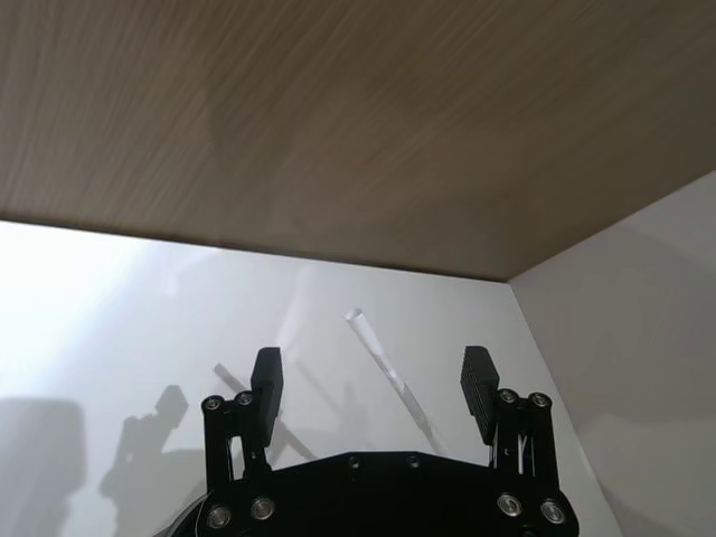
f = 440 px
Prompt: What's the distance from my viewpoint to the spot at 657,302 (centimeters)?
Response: 57.2

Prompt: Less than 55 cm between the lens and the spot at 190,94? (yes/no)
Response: Yes.

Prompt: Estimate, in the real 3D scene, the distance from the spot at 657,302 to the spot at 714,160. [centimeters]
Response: 18.3

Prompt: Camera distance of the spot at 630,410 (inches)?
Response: 23.1

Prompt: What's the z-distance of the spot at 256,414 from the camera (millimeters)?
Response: 154

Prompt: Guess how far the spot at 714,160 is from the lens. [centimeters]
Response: 50.9

